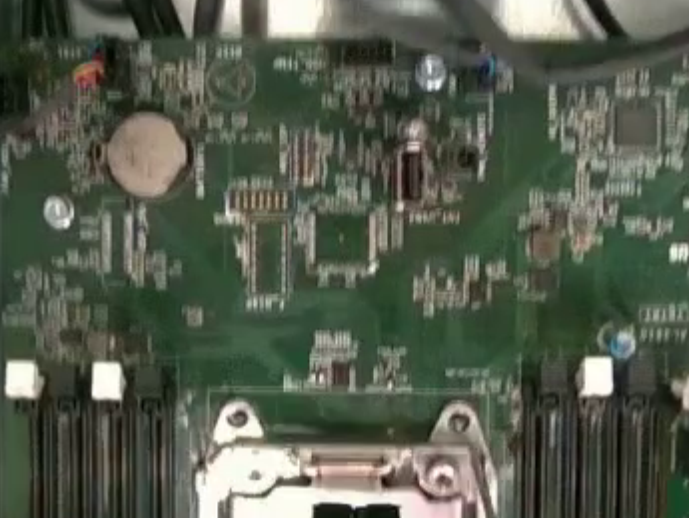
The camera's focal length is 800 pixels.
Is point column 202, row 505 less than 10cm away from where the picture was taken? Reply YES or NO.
NO.
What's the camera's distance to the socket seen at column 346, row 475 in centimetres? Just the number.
19.7
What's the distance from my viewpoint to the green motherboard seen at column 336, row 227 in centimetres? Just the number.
20.1
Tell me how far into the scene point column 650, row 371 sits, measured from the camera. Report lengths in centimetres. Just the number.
18.7
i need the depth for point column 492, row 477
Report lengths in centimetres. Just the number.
20.2
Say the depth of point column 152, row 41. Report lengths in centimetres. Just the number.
19.8
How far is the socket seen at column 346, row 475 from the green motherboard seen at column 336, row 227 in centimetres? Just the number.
6.1
